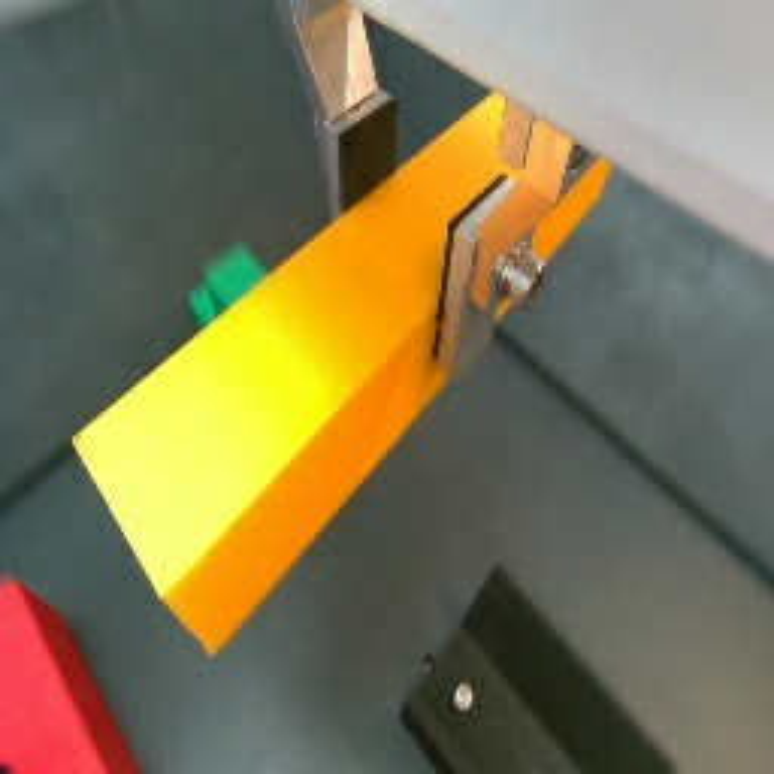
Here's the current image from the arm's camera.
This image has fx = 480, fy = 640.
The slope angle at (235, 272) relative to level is 4°.
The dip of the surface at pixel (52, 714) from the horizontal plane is 0°.
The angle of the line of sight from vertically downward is 36°.
